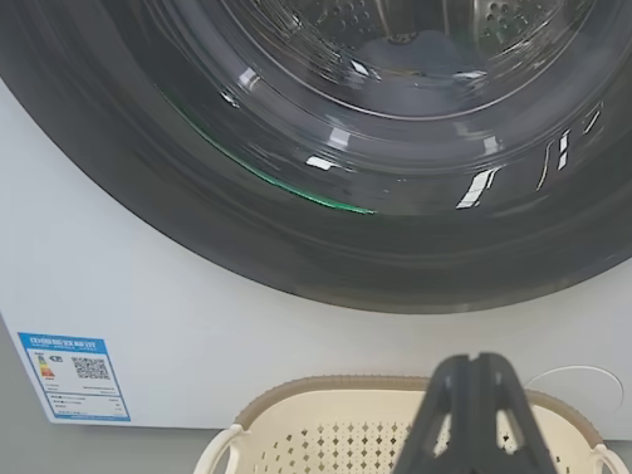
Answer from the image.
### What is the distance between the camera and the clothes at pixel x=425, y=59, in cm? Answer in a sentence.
The clothes at pixel x=425, y=59 is at a depth of 39.2 cm.

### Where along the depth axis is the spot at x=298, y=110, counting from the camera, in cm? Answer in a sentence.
The spot at x=298, y=110 sits 40.8 cm from the camera.

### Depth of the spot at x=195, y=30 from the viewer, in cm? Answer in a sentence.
The distance between the lens and the spot at x=195, y=30 is 39.4 cm.

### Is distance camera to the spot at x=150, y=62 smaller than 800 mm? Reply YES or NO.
YES

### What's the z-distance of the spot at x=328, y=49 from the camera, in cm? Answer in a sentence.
The spot at x=328, y=49 sits 39.9 cm from the camera.

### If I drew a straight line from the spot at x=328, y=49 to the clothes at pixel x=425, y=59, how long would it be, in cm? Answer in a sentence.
The vector from the spot at x=328, y=49 to the clothes at pixel x=425, y=59 has a length of 6.1 cm.

